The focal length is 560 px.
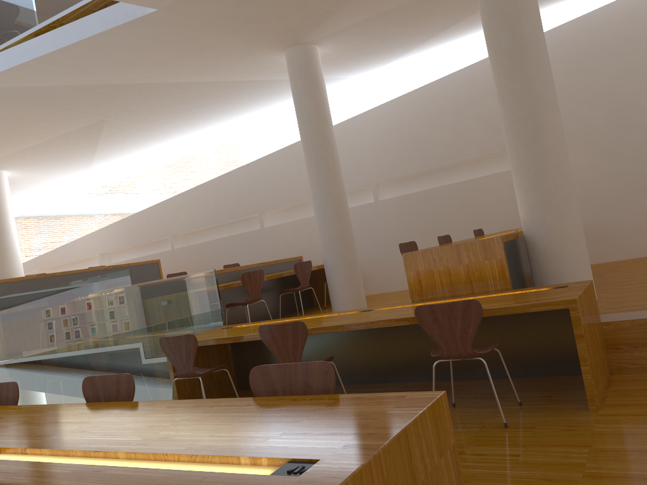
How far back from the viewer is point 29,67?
644 cm

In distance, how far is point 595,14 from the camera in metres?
6.74

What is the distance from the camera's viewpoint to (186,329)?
16.2 ft

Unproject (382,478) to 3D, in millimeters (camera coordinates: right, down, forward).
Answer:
(133, 533, 1266)

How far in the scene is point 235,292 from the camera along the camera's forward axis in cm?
706

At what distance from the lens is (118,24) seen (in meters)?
5.60

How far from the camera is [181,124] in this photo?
926 cm

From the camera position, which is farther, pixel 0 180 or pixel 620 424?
pixel 0 180

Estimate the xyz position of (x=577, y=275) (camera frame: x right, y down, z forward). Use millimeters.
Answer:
(1868, 244, 4116)

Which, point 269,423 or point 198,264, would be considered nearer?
point 269,423

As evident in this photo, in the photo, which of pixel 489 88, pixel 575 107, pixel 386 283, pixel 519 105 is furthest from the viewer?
pixel 386 283

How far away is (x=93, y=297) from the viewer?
239 inches

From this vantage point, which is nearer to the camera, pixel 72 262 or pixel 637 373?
pixel 637 373

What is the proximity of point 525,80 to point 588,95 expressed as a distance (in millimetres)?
3245

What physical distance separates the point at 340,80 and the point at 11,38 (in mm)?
4296

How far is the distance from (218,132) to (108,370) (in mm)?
6422

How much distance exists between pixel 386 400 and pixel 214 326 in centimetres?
372

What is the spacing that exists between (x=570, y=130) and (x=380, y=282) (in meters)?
3.35

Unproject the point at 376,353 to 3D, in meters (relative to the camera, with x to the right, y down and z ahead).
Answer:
(0.42, 0.88, 4.43)

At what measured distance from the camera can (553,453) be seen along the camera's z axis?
2.54 metres

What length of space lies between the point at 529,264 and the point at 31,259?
12082 mm

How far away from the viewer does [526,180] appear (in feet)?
13.9

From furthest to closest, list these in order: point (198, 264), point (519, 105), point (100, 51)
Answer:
point (198, 264) > point (100, 51) > point (519, 105)
